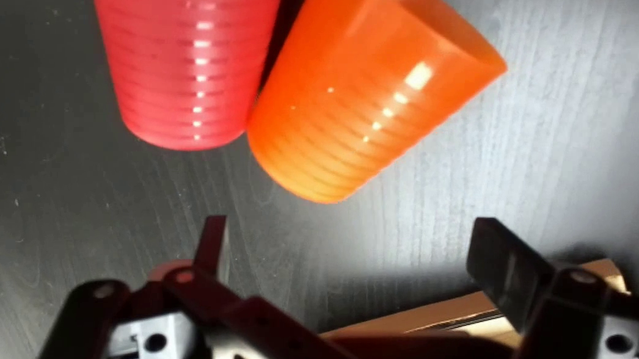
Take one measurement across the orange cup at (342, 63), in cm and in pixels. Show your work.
True size ≈ 6.4 cm
Opposite edges: (300, 12), (410, 147)
Apparent size = √((410 − 300)² + (147 − 12)²) = 174 px
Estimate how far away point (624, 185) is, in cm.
22.1
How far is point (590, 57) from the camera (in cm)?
19.7
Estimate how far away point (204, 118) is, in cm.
17.8
